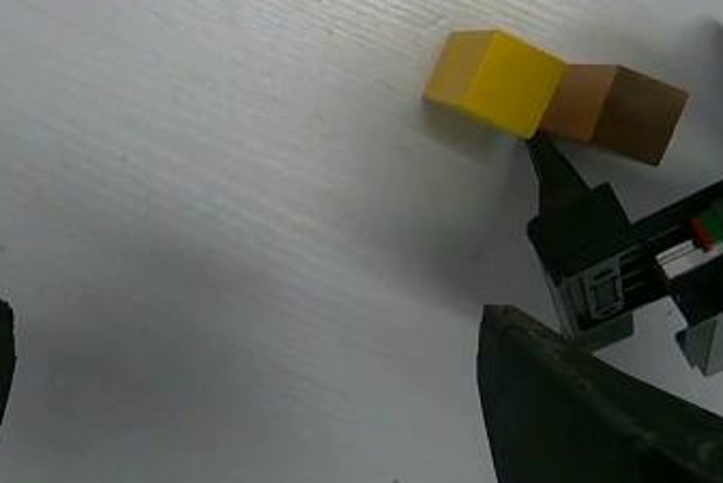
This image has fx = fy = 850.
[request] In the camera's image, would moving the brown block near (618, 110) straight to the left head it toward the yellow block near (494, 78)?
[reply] yes
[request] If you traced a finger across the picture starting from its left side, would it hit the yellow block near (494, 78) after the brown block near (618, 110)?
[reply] no
